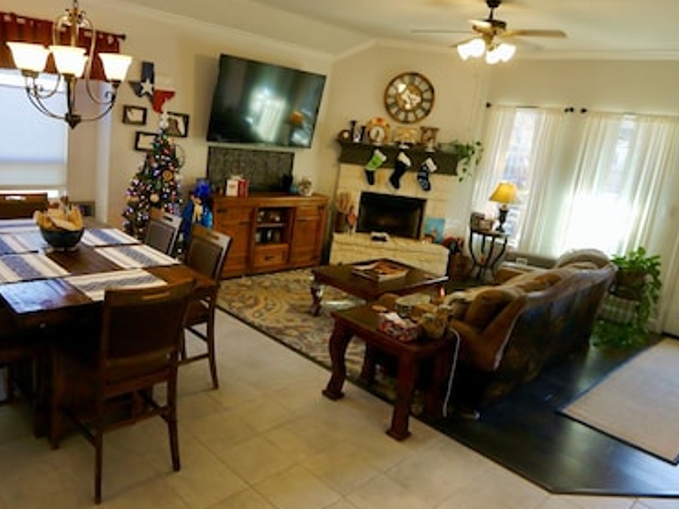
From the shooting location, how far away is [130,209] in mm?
4656

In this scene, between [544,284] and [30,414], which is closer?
[30,414]

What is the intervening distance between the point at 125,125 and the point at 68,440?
299 centimetres

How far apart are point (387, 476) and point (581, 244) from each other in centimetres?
414

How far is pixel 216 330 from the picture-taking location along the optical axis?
4209 millimetres

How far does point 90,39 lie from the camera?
416 centimetres

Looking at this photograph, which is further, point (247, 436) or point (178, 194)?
point (178, 194)

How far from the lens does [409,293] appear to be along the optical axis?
4374mm

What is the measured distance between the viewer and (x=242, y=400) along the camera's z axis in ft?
10.8

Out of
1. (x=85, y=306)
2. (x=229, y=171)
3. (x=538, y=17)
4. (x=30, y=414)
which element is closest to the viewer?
(x=85, y=306)

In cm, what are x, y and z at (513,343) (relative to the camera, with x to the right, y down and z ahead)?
(107, 54, 337)

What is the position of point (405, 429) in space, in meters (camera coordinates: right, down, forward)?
(0.37, 1.01, 3.14)

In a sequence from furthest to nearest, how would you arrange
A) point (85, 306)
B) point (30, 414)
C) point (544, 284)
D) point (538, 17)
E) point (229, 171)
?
1. point (229, 171)
2. point (538, 17)
3. point (544, 284)
4. point (30, 414)
5. point (85, 306)

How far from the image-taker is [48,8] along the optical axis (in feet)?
13.1

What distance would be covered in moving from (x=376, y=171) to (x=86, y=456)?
4.76 m

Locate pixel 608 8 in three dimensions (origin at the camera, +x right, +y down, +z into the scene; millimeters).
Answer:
(1994, -1843, 3924)

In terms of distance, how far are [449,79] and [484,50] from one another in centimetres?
262

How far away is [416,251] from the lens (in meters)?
6.18

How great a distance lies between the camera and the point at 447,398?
3422 millimetres

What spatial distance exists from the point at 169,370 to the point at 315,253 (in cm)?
391

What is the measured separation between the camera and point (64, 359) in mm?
2512

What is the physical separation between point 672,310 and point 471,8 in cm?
367

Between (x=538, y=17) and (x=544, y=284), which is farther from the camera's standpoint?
(x=538, y=17)
